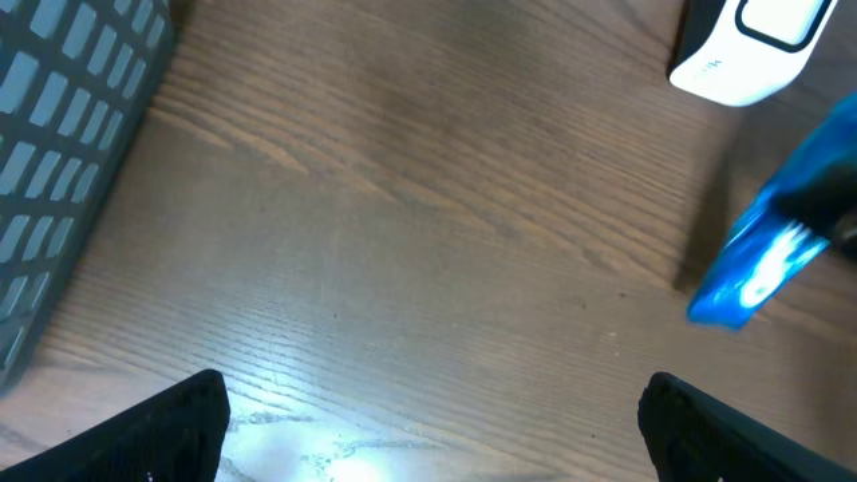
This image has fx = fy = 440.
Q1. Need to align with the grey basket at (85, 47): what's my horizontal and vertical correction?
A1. 17.5 centimetres to the left and 6.5 centimetres up.

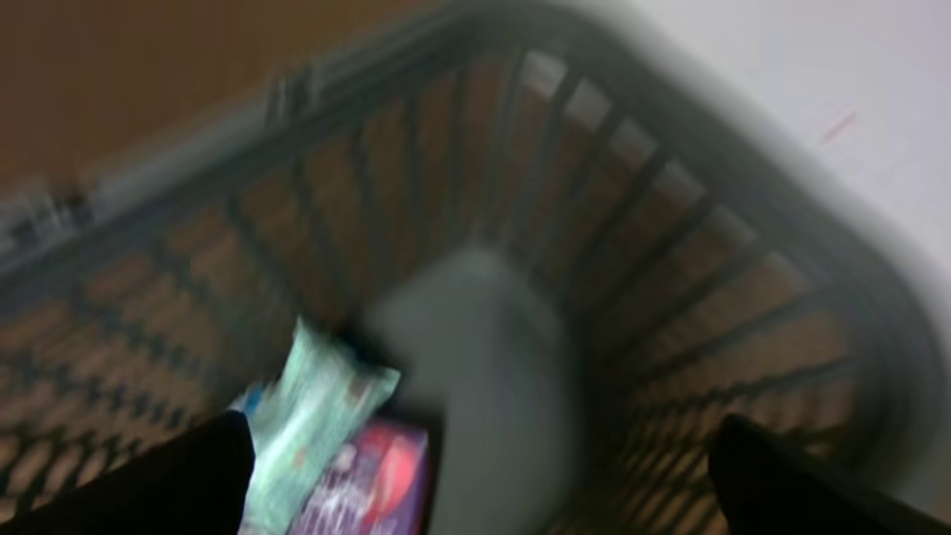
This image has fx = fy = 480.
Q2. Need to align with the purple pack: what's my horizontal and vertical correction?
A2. 8.1 centimetres to the left and 22.6 centimetres down.

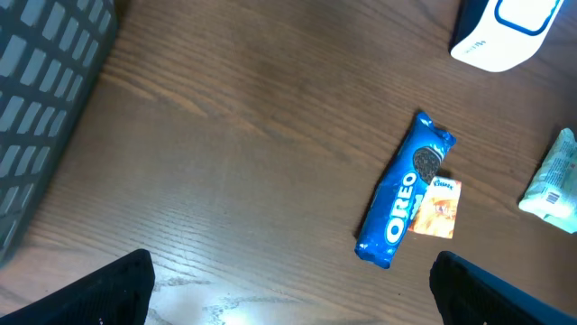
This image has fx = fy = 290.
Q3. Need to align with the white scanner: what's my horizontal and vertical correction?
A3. 24.9 centimetres to the right and 6.6 centimetres up.

